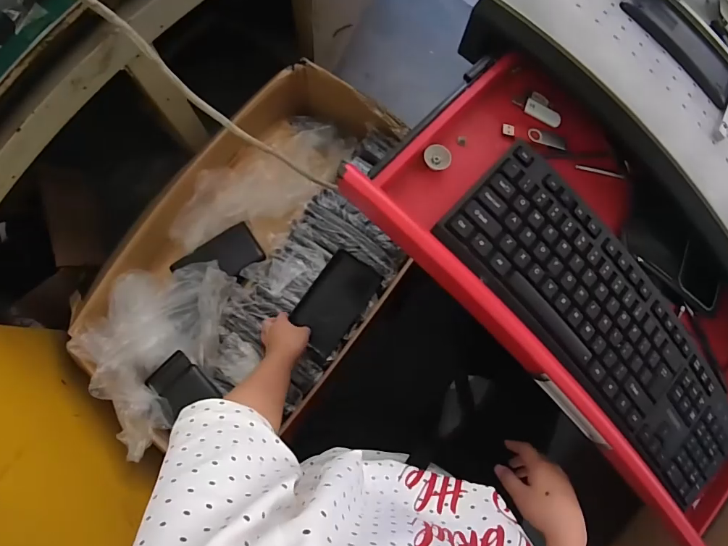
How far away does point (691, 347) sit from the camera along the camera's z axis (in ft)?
1.24

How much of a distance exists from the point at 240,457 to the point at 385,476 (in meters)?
0.14

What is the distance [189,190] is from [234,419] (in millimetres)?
517

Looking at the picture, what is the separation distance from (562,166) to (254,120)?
0.55 meters

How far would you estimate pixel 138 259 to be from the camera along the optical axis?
70.2 centimetres

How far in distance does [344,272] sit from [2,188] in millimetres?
554

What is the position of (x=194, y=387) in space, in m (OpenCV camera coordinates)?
(-0.270, 0.181, 0.659)

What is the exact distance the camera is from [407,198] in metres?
0.41

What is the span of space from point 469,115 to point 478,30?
0.306ft

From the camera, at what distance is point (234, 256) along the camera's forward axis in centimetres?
76.6

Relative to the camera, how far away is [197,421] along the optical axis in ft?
0.94

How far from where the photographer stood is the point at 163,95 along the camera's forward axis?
64.7 cm

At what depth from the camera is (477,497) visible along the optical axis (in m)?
0.33

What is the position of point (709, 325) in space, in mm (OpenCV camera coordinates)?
(408, 49, 402)

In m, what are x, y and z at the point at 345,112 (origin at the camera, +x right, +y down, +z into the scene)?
(-0.029, -0.293, 0.772)

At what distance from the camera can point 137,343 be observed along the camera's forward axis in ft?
2.12

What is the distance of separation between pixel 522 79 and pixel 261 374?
43.6 cm

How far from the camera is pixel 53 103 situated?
0.46 m
